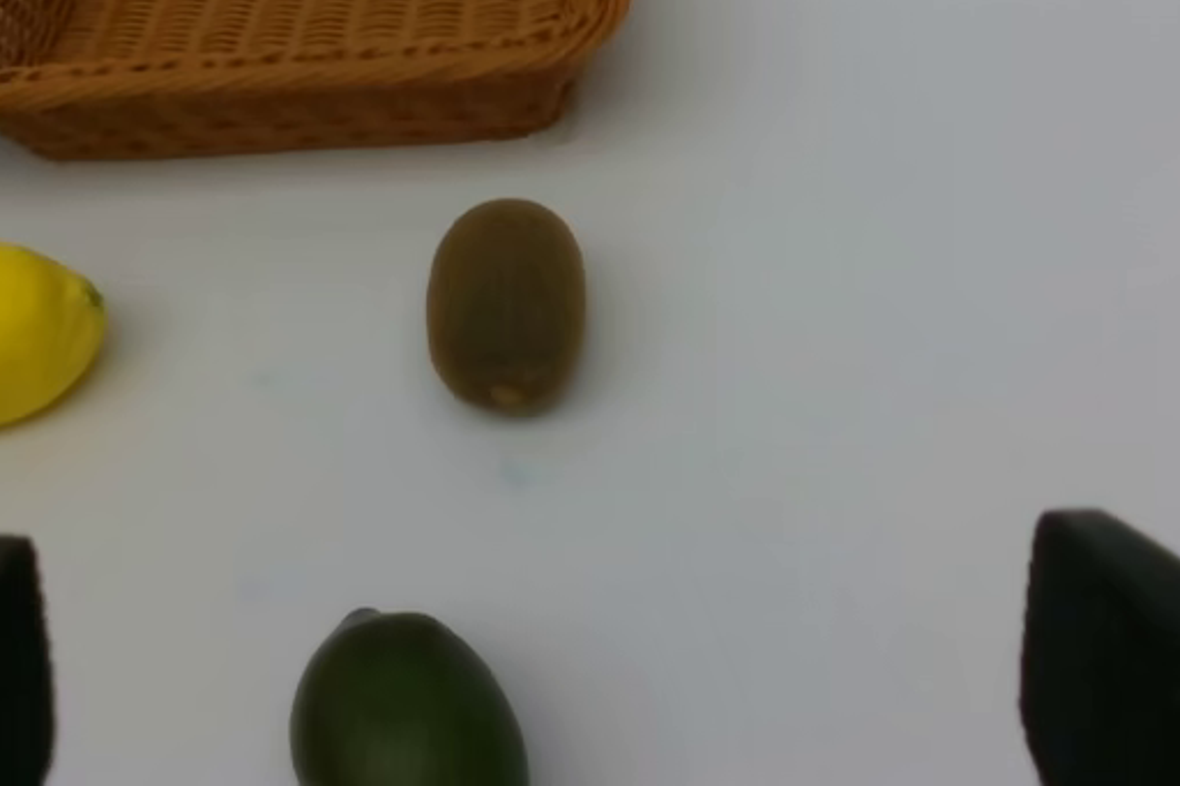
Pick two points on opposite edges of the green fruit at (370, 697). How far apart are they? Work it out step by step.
Real span ≈ 5.4 cm
Endpoints: (296, 697), (505, 697)
Apparent span = 505 − 296 = 209 px
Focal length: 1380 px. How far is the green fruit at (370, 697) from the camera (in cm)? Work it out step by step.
Depth = focal length × real span ÷ apparent span = 1380 × 5.4 ÷ 209 = 35.7 cm
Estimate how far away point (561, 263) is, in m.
0.457
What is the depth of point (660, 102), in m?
0.553
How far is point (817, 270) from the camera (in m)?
0.482
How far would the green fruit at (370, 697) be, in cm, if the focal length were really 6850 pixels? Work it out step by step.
Depth = focal length × real span ÷ apparent span = 6850 × 5.4 ÷ 209 = 177.0 cm
